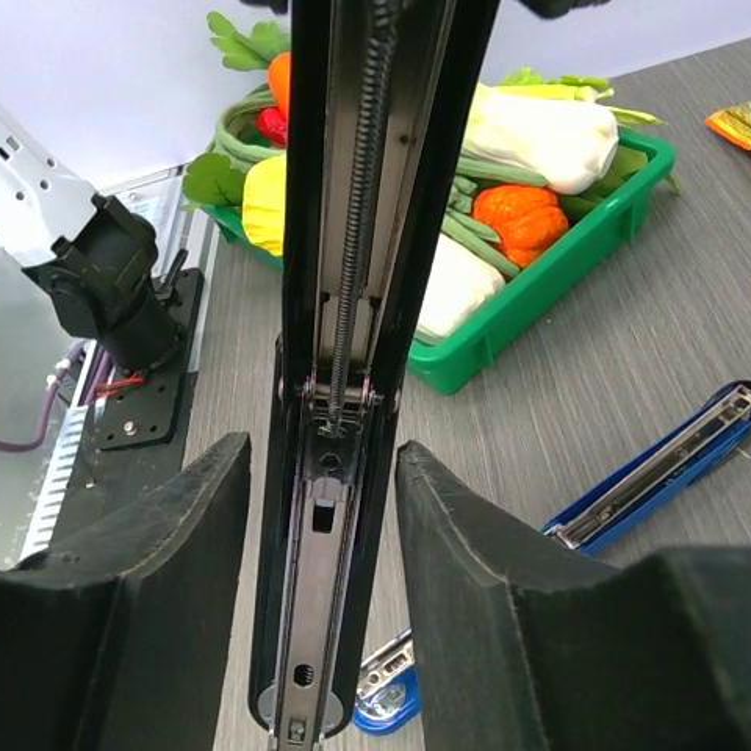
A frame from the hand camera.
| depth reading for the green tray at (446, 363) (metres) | 0.383 |
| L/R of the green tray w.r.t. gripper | right |
